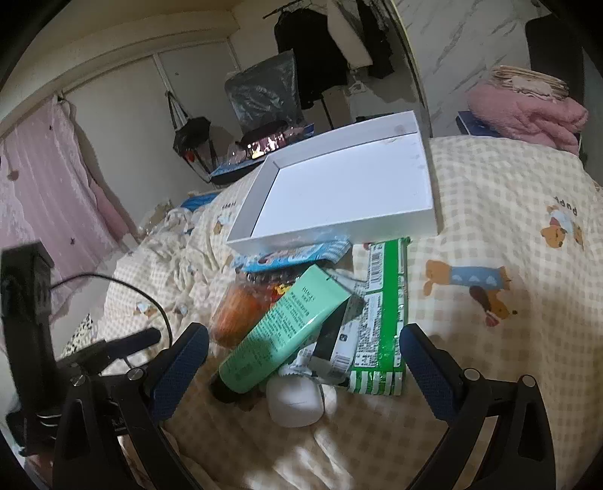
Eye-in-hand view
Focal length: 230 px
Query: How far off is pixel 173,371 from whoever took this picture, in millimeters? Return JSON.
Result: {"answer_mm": 68}
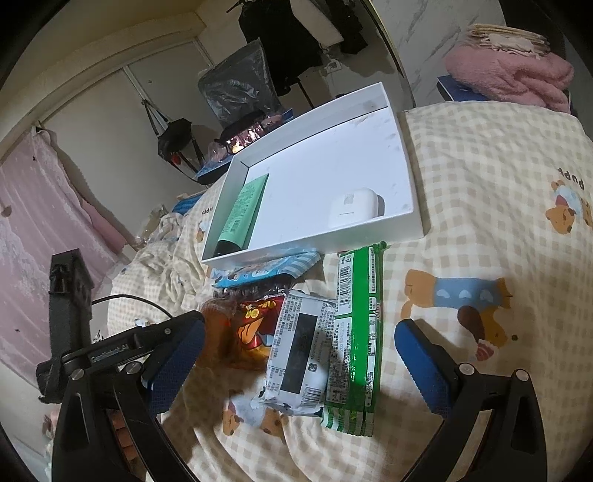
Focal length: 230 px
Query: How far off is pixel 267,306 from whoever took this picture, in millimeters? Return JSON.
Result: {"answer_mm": 182}
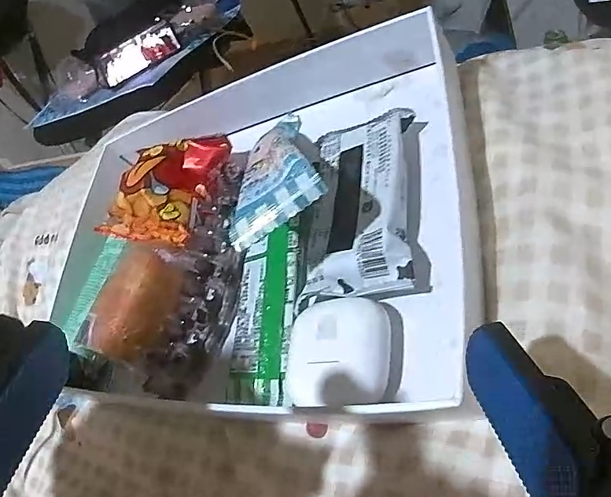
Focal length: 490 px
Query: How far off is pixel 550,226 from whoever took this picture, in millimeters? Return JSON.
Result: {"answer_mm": 171}
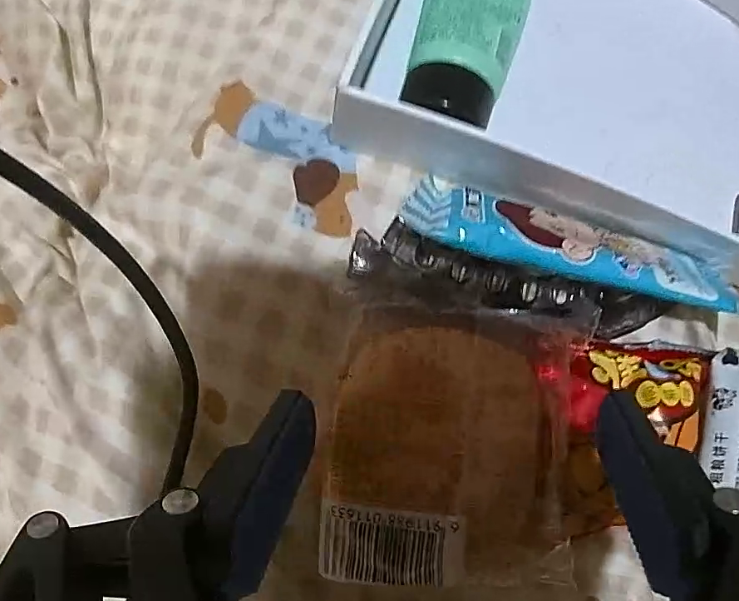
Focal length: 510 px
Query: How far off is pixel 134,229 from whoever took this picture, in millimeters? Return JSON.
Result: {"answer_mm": 166}
